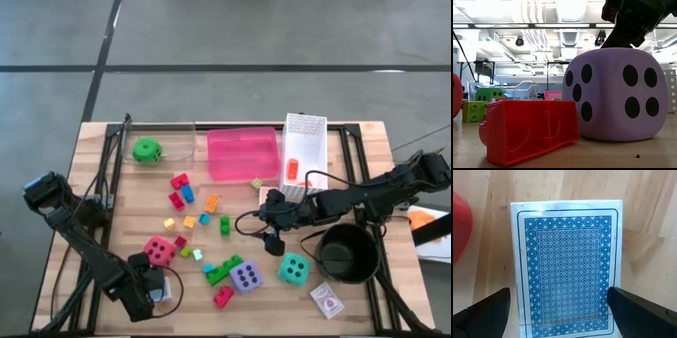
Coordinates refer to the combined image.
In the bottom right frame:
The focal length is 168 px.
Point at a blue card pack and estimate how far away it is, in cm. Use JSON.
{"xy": [566, 271], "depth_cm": 9.7}
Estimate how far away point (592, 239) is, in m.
0.094
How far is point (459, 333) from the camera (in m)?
0.054
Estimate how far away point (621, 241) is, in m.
0.097
